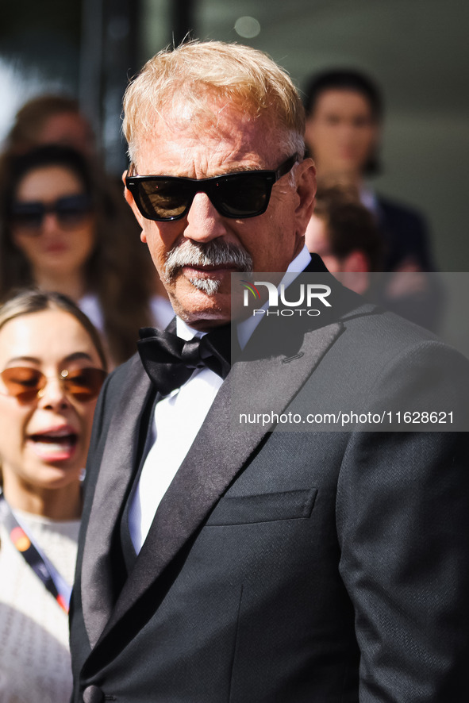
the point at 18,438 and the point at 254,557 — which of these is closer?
the point at 254,557

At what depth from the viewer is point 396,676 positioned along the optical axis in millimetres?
2654

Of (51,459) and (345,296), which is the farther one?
(51,459)

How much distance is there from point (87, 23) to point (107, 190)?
304cm

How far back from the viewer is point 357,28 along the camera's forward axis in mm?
9273

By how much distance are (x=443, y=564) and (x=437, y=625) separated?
100 mm

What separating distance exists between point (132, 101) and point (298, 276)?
0.53 m

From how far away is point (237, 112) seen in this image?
10.2ft

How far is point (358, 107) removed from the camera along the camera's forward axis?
26.9ft

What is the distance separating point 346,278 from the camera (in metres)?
6.60

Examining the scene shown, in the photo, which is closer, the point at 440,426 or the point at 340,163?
the point at 440,426

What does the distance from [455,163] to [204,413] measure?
653 cm

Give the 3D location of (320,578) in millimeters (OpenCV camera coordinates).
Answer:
(150, 393, 2768)

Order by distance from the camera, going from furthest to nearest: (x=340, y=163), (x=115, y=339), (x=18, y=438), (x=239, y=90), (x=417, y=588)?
(x=340, y=163)
(x=115, y=339)
(x=18, y=438)
(x=239, y=90)
(x=417, y=588)

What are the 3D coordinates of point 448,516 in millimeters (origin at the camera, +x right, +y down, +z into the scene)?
(352, 270, 2615)

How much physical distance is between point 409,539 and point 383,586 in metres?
0.10

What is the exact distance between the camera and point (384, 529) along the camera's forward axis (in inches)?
104

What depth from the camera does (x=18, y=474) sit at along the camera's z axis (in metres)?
4.66

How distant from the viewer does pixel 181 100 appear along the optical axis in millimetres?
3156

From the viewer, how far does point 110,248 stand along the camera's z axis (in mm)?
7203

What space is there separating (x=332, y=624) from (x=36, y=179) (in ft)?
14.8

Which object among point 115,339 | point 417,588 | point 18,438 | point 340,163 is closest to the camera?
point 417,588

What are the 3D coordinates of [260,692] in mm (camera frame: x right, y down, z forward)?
(46, 599, 2803)
